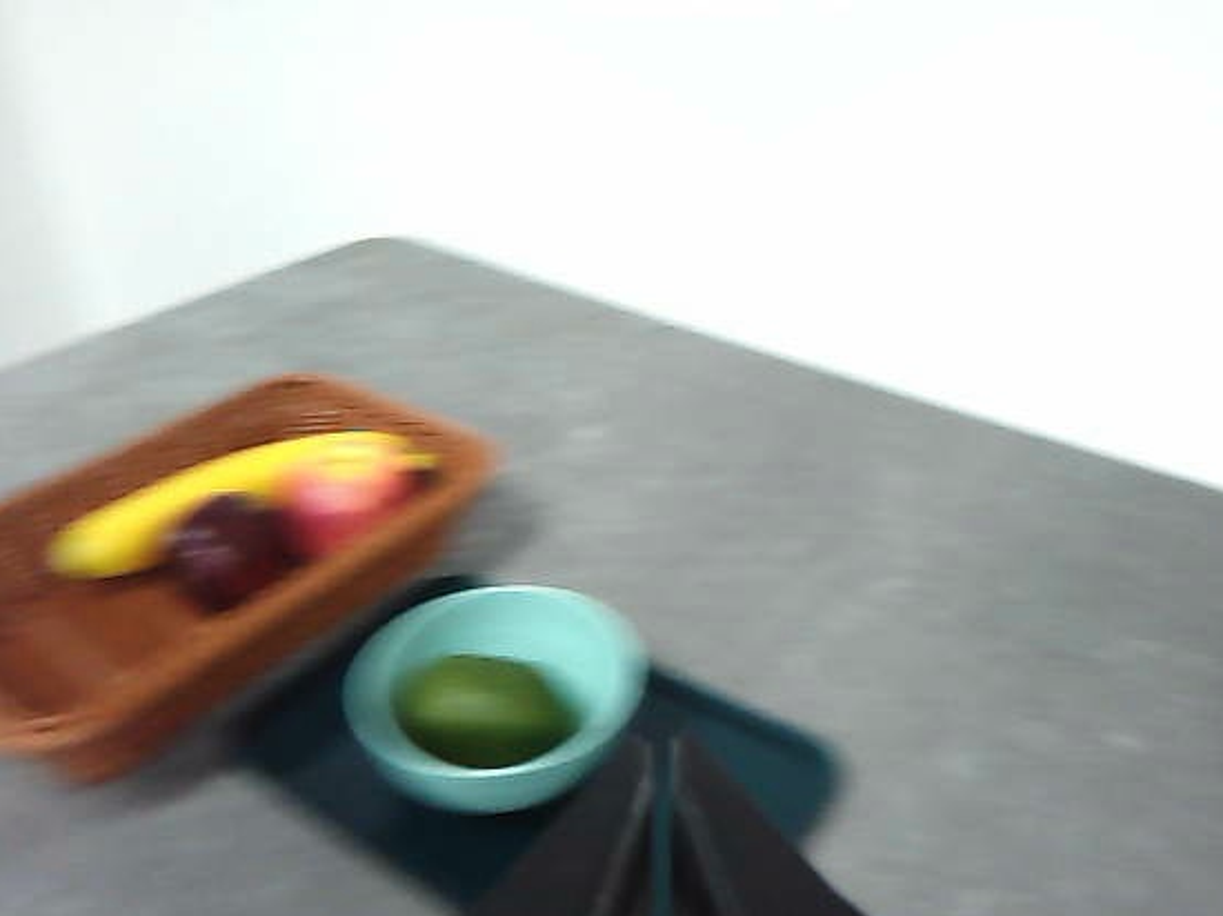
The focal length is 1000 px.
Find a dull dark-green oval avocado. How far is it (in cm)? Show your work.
Pixel: (476, 708)
Opposite edges: (394, 711), (574, 711)
Apparent span = 574 - 394 = 180 px
Actual span ≈ 8.0 cm
Distance = focal length × actual span / apparent span = 1000 × 8.0 / 180 = 44.4 cm
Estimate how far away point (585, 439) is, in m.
0.729
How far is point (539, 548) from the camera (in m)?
0.623
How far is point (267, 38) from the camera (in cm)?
96.1
